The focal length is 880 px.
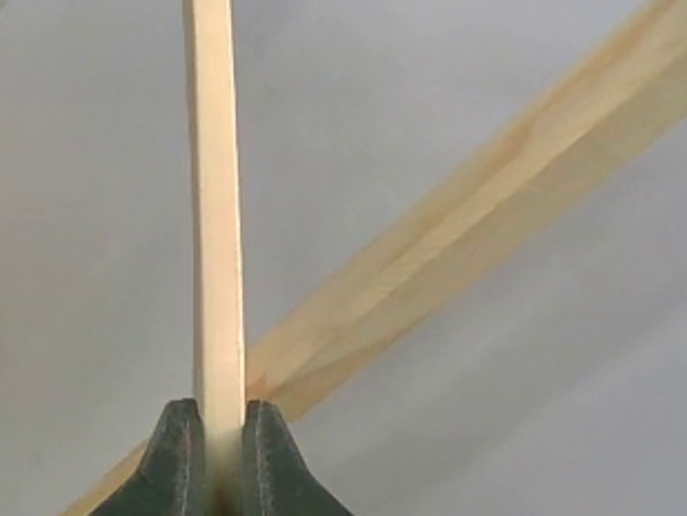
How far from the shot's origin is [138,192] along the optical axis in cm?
45.0

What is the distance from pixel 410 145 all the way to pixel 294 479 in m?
0.247

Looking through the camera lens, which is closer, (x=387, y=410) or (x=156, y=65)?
(x=387, y=410)

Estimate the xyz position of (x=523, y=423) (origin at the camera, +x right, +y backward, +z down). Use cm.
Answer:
(5.8, -29.1, 5.4)

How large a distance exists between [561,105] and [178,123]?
28.1cm

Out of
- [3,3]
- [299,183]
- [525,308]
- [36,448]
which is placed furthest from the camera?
[3,3]

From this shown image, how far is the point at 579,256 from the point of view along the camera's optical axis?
287 mm

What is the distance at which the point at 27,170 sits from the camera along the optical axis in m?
0.535

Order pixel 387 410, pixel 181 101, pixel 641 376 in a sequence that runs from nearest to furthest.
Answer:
pixel 641 376 → pixel 387 410 → pixel 181 101

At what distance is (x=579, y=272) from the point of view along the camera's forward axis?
286mm

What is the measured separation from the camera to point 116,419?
1.428ft

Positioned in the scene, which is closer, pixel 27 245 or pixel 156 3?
pixel 156 3

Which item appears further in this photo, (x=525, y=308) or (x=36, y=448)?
(x=36, y=448)

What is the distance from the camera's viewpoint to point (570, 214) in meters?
0.289

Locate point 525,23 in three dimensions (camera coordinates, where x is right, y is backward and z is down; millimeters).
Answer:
(62, -315, -80)

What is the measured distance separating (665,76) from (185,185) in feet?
0.946

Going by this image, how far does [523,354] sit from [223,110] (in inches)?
6.96

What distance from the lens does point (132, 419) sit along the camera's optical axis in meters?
0.427

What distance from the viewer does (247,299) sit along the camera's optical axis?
0.384 metres

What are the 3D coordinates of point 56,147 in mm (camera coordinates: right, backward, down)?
(-173, -516, -67)

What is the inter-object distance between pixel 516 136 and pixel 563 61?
12.0 centimetres

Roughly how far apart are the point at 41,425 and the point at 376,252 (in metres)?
0.341

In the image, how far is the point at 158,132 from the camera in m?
0.448
